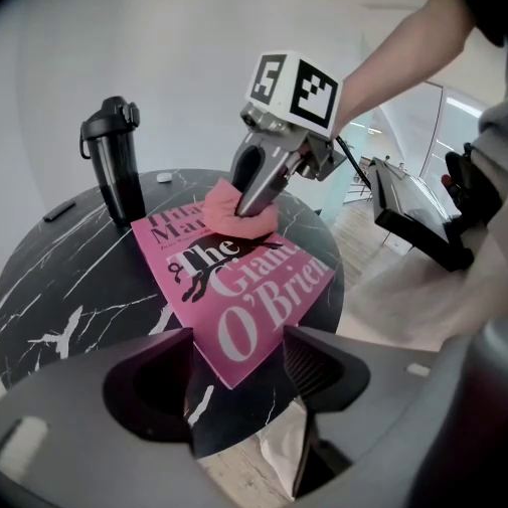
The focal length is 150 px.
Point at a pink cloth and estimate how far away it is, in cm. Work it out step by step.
Position in the image: (220, 219)
Edge pixels: (205, 198), (271, 231)
Apparent span = √((271 - 205)² + (231 - 198)²) = 74 px
Actual span ≈ 9.6 cm
Distance = focal length · actual span / apparent span = 150 · 9.6 / 74 = 19.5 cm
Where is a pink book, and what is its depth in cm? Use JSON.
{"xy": [235, 291], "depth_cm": 13.2}
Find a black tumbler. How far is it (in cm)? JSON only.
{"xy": [118, 192], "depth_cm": 20.5}
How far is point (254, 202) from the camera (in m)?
0.174
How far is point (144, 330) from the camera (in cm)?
12.3
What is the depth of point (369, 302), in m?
1.021
